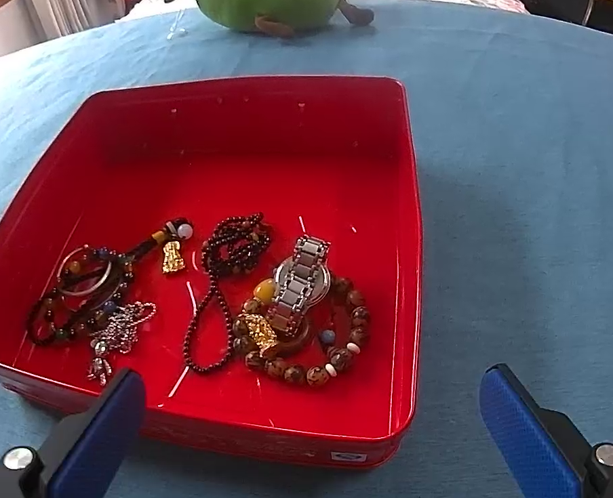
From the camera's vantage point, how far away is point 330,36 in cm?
45.0

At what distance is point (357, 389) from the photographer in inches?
8.18

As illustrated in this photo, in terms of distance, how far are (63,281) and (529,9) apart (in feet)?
8.094

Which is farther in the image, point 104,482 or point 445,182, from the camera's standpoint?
point 445,182

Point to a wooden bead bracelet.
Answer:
[339,349]

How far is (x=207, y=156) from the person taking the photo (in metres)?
0.331

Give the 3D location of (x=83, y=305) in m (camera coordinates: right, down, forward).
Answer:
(-0.143, 0.036, 0.238)

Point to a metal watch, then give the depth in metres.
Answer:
[303,279], 0.226 metres

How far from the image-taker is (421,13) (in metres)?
0.487

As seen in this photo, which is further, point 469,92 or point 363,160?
point 469,92

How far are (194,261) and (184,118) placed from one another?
4.80 inches

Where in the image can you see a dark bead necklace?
(230,241)

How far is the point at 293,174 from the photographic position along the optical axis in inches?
12.22

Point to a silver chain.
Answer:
[118,326]

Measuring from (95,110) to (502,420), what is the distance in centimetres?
34.2

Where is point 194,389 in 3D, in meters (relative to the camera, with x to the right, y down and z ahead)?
(-0.062, 0.077, 0.214)

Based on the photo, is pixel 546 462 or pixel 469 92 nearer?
pixel 546 462

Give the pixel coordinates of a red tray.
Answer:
(406, 209)

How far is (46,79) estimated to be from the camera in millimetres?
494

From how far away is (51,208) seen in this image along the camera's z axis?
0.870 feet

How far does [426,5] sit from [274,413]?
56.4 centimetres

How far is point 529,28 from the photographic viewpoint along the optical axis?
46.5cm
